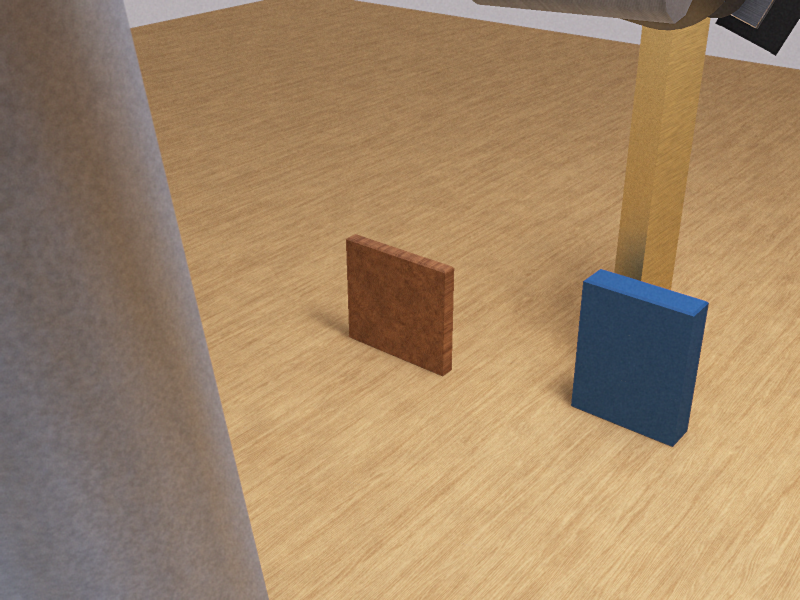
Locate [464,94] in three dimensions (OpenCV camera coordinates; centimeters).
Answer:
(26.6, -84.6, 391.4)

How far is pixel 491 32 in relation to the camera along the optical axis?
193.95 inches

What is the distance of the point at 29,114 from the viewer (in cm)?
10.3

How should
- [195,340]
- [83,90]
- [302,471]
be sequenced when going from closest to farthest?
1. [83,90]
2. [195,340]
3. [302,471]

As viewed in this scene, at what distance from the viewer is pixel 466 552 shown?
5.093 feet

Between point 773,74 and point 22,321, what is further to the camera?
point 773,74

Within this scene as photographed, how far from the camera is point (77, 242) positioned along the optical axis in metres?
0.113

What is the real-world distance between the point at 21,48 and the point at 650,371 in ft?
5.724

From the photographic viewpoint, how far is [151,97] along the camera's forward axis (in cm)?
389.6

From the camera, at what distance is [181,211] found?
282.9 centimetres

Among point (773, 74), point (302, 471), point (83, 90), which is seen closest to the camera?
point (83, 90)

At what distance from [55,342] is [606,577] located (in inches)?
58.97

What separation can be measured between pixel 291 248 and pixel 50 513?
2.485 m

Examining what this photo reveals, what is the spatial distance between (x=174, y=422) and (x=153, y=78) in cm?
426.9

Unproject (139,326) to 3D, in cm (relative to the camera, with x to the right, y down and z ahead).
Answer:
(-3.4, 0.4, 12.6)

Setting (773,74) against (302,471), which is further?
(773,74)

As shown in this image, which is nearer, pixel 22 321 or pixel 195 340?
pixel 22 321

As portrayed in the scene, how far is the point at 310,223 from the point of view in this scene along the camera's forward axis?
2745mm

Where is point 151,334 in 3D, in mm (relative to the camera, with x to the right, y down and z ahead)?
(-33, 5, 128)

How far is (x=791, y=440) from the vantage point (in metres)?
1.817

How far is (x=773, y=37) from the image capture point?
19.18 inches

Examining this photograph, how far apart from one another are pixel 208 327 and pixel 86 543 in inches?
83.36

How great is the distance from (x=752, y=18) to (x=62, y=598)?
0.457 metres
